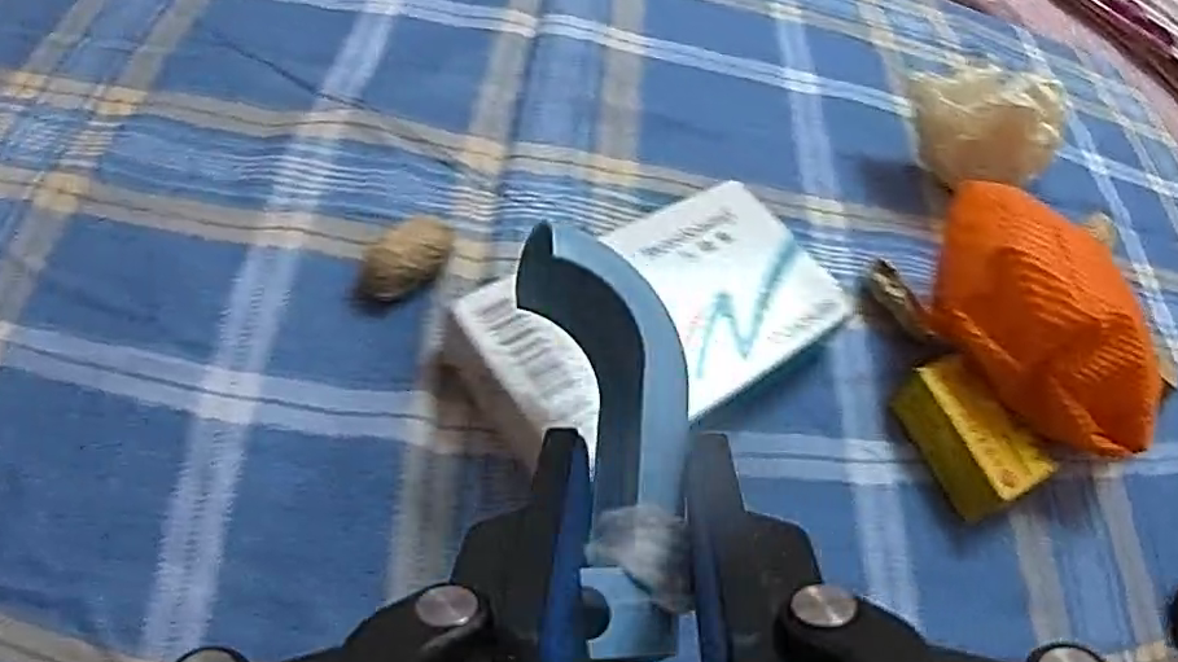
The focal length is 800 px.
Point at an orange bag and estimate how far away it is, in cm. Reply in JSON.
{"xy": [1039, 328], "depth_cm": 18.0}
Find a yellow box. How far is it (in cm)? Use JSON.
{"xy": [975, 451], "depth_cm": 18.2}
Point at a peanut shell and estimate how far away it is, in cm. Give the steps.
Pixel: (404, 263)
Opposite edges: (356, 287), (453, 230)
Span in the image = sqrt((453 - 356)^2 + (287 - 230)^2) = 113 px
Physical span: about 2.7 cm
Distance from the camera = focal length * physical span / span in the image = 800 * 2.7 / 113 = 19.1 cm
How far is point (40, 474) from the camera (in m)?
0.129
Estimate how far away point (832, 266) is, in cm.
23.4
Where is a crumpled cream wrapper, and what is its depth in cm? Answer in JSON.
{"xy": [994, 127], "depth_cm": 24.5}
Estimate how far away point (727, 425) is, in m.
0.188
